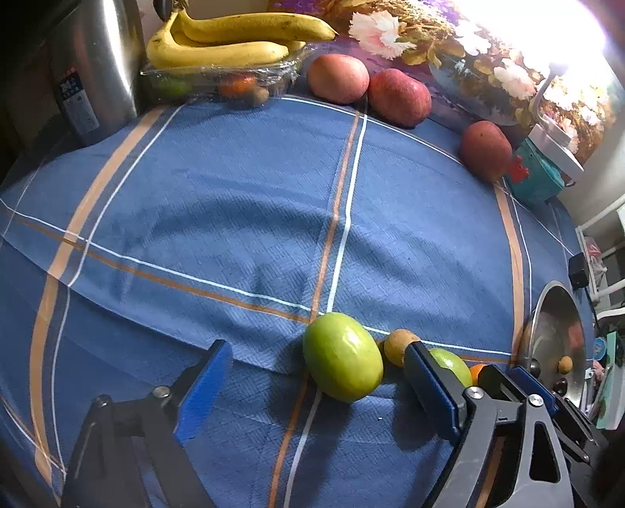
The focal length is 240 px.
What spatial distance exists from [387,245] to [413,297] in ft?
0.138

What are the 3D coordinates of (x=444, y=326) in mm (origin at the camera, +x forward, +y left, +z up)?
(159, -96, -38)

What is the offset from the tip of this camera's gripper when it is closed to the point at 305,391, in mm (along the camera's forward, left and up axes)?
(-2, 6, -33)

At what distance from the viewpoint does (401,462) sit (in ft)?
0.400

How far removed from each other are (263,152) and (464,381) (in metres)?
0.224

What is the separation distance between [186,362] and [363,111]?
0.298 m

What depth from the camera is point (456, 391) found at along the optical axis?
68 millimetres

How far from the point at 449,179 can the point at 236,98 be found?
23.9 centimetres

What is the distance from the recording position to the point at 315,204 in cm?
16.8

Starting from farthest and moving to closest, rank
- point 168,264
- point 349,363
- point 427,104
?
point 427,104 → point 168,264 → point 349,363

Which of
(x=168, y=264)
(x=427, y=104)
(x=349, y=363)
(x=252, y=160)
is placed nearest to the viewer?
(x=349, y=363)

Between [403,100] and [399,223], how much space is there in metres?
0.153

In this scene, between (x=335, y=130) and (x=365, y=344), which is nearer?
(x=365, y=344)

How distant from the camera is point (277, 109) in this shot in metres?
0.201

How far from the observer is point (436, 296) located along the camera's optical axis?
6.49 inches

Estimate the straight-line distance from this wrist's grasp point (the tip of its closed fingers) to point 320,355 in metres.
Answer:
0.020

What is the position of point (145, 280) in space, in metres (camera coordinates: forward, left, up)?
(0.129, 0.112, -0.004)

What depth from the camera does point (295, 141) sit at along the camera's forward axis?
189 mm

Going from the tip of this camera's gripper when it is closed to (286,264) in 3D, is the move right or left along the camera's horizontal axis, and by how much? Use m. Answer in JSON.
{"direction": "left", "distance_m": 0.019}

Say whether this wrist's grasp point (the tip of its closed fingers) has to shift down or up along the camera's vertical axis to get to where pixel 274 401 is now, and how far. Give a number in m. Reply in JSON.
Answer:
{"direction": "down", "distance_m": 0.039}

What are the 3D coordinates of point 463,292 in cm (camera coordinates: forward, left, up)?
(17.0, -12.1, -1.5)

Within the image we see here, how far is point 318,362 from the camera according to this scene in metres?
0.111

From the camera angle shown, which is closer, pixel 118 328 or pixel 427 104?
pixel 118 328

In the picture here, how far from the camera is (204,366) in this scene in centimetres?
8.2

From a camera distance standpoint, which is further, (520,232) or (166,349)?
(520,232)

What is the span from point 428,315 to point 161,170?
240 millimetres

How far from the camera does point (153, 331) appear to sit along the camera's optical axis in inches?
4.73
